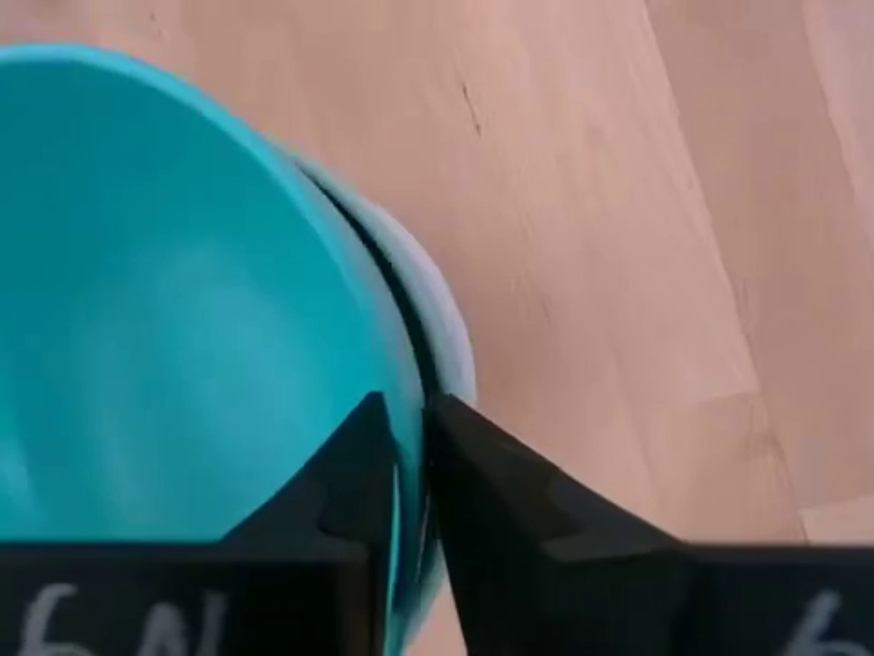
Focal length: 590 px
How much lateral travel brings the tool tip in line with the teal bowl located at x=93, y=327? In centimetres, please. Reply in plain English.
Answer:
To line the gripper up with the teal bowl located at x=93, y=327, it needs to move 8.1 cm to the left.
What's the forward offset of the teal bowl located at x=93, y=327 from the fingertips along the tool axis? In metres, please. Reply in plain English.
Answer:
The teal bowl located at x=93, y=327 lies ahead of the gripper tips, along the gripper axis, by 0.049 m.
